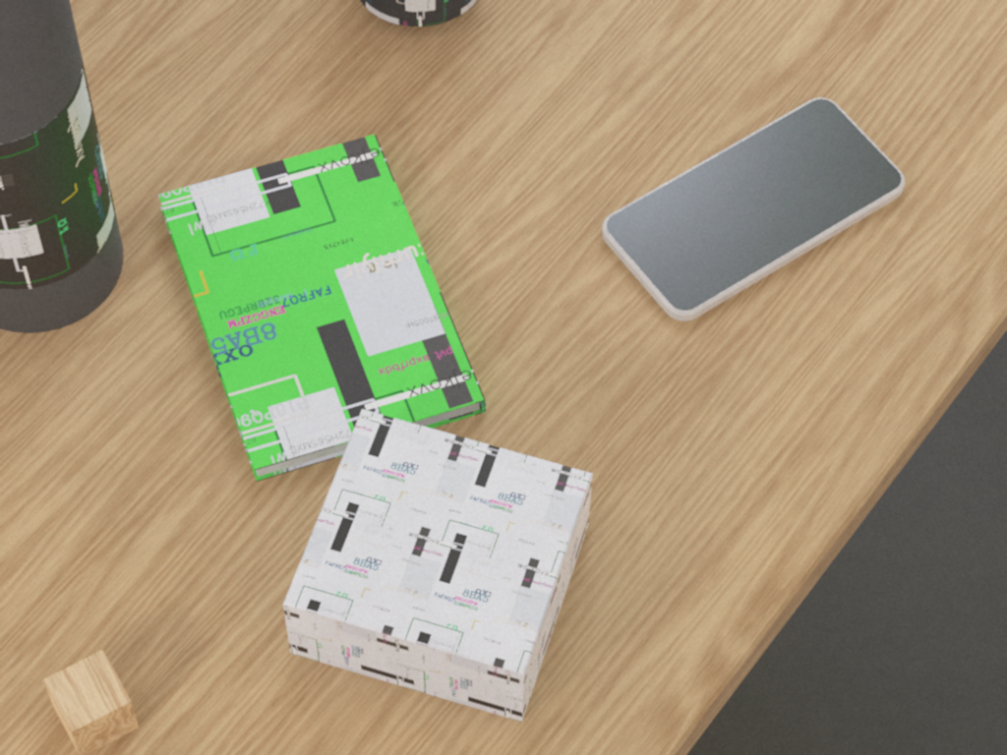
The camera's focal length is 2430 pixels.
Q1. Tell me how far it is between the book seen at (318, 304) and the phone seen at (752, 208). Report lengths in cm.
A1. 23.0

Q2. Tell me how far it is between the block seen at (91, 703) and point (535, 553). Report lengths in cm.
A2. 20.9

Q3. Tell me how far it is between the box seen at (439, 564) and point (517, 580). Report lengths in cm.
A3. 3.6

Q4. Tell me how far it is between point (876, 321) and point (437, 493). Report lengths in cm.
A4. 26.0

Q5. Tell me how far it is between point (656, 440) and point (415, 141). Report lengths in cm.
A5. 21.8

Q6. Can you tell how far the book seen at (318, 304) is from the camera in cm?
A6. 121.3

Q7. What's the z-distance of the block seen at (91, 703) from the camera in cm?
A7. 108.1

